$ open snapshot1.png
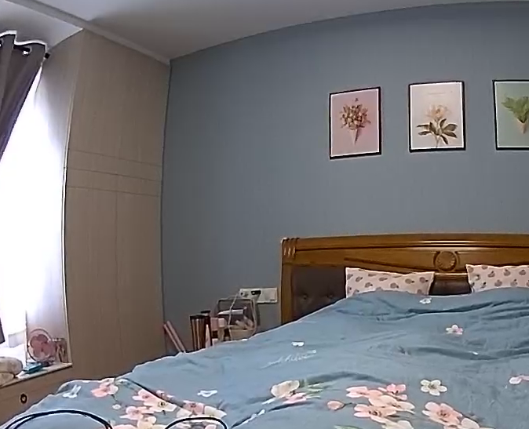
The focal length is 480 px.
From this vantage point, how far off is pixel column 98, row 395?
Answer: 1.14 m
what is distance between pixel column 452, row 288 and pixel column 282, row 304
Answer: 0.96 m
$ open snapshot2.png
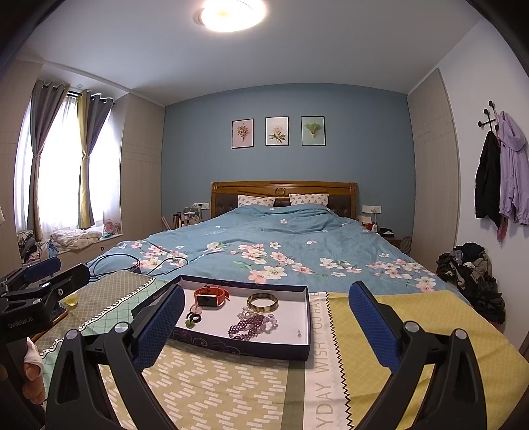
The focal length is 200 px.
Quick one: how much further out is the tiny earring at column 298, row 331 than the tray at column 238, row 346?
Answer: 0.06 m
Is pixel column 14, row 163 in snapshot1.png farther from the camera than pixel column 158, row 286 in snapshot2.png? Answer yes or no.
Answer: yes
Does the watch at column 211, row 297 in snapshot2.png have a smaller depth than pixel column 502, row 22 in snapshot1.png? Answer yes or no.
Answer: yes
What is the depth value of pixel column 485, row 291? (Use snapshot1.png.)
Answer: 1.97 m
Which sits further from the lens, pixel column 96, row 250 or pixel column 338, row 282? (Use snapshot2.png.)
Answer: pixel column 96, row 250
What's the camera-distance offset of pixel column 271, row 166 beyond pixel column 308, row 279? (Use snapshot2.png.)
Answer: 1.79 m
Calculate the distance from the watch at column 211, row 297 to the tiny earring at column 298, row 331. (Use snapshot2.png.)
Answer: 0.18 m
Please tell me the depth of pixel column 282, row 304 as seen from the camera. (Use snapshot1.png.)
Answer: 2.68 m
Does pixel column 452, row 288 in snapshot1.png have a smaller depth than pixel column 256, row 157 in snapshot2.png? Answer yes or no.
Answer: yes
